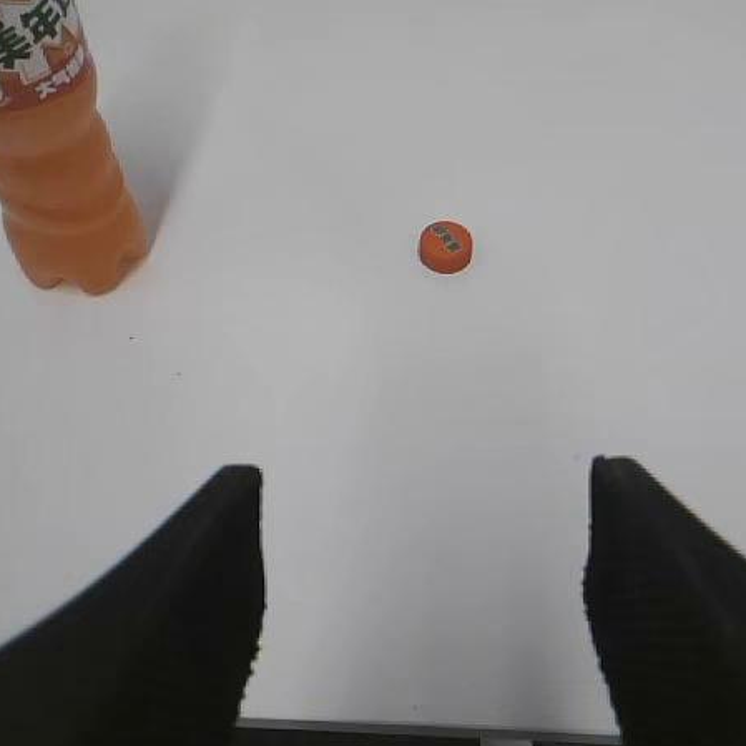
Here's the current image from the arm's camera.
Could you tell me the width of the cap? around 28 millimeters
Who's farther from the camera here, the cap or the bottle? the cap
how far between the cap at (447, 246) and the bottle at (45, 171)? around 188 millimeters
